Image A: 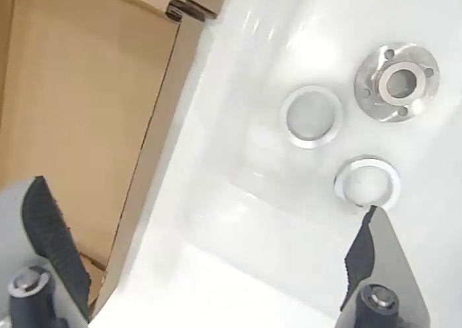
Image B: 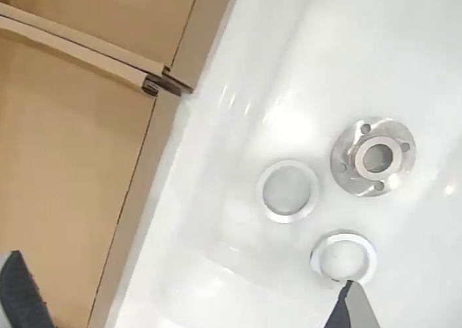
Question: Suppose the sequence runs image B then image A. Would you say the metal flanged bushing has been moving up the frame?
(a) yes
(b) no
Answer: a

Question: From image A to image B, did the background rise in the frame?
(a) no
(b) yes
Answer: a

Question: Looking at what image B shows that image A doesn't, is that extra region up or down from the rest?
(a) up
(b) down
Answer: a

